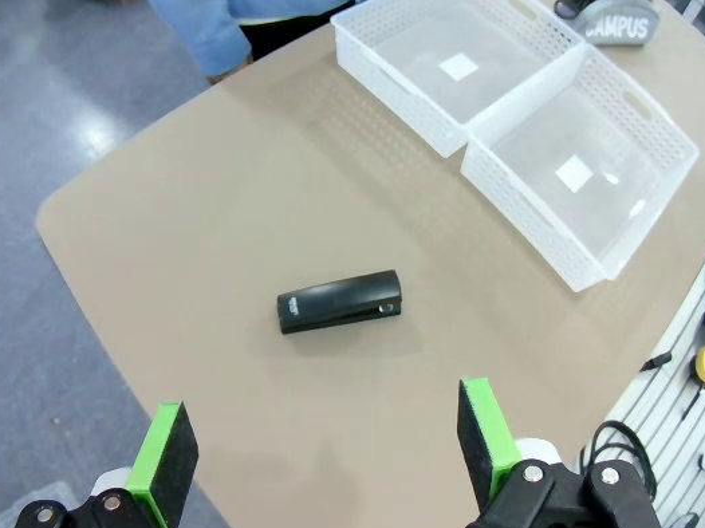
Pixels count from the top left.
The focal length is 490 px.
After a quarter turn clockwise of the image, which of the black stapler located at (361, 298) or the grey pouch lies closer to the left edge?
the black stapler
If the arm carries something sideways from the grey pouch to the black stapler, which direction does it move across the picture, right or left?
left
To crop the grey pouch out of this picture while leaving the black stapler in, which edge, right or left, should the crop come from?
right
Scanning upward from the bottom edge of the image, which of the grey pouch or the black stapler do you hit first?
the black stapler
